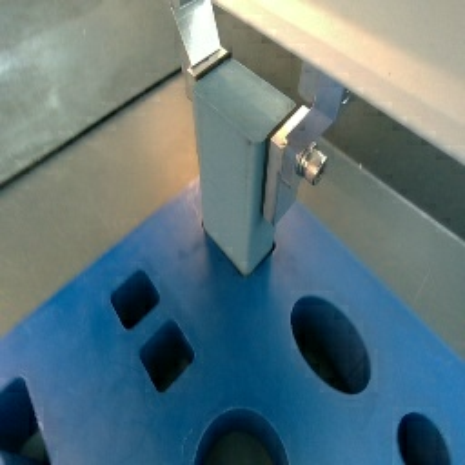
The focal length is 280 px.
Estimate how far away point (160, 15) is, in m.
0.347
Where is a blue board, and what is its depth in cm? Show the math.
Pixel: (160, 349)
Edge pixels: (20, 324), (422, 324)
Size in pixels = 422 − 20 = 402 px
Physical size ≈ 21.9 cm
Depth = focal length × physical size / size in pixels = 280 × 21.9 / 402 = 15.3 cm
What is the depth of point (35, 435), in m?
0.170
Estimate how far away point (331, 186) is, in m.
0.268
